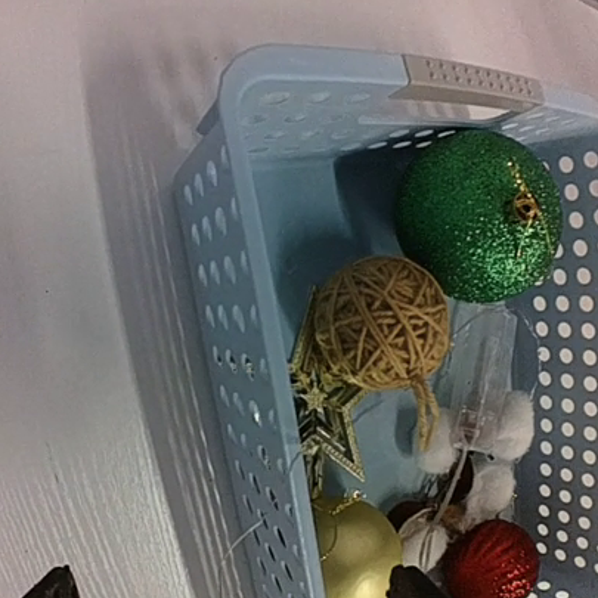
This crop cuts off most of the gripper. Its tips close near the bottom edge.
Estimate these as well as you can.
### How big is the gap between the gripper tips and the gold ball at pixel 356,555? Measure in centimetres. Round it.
Something like 11 cm.

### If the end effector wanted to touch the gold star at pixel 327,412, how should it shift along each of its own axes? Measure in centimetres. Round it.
You'd move 4 cm to the right, 4 cm down and 12 cm forward.

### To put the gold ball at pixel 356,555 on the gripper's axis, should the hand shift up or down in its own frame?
Move the gripper down.

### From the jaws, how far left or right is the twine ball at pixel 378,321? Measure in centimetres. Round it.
5 cm to the right.

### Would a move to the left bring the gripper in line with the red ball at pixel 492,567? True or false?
False

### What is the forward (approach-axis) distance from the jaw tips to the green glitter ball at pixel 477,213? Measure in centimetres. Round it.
Looks like 12 cm.

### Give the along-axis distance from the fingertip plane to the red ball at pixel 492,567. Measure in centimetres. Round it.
That'd be 9 cm.

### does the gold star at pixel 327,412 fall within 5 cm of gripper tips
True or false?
False

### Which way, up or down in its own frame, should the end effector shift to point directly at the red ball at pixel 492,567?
In the tool frame, pointing straight at the red ball at pixel 492,567 requires the gripper to move down.

